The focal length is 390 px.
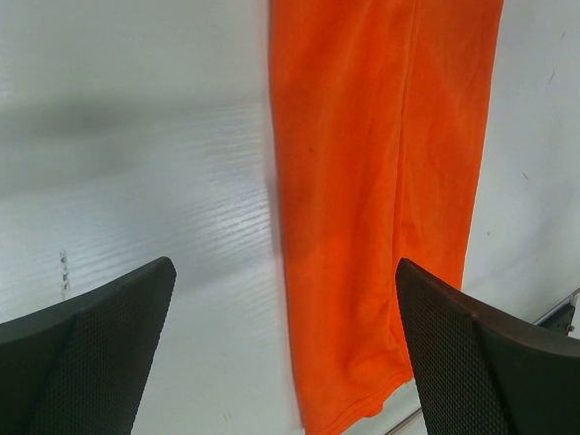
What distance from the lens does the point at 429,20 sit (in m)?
0.254

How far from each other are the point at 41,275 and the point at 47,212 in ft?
0.101

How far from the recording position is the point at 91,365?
9.1cm

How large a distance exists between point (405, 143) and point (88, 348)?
23.8cm

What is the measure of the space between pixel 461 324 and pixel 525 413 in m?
0.026

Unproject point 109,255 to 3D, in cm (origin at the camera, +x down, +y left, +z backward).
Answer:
(1.9, 9.0, -19.5)

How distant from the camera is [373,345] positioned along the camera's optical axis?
311 mm

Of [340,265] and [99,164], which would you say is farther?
[340,265]

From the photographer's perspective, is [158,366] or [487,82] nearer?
[158,366]

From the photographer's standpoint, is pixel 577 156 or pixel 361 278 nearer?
pixel 361 278

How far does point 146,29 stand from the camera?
173 millimetres

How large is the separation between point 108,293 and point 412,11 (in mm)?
235

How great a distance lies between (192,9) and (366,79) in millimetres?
106

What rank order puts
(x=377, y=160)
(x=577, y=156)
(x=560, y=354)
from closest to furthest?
(x=560, y=354) < (x=377, y=160) < (x=577, y=156)

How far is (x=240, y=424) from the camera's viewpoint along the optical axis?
0.284m

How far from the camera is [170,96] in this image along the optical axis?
0.187m

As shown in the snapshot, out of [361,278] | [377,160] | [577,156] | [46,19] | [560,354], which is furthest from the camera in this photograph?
[577,156]

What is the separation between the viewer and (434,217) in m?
0.325

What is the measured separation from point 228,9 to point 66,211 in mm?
122

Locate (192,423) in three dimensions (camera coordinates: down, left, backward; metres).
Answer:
(0.138, 0.065, -0.258)

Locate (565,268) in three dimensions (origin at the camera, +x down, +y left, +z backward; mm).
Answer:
(73, -394, -544)

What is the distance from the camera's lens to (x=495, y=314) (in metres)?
0.091

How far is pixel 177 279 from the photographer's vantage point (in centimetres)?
21.9
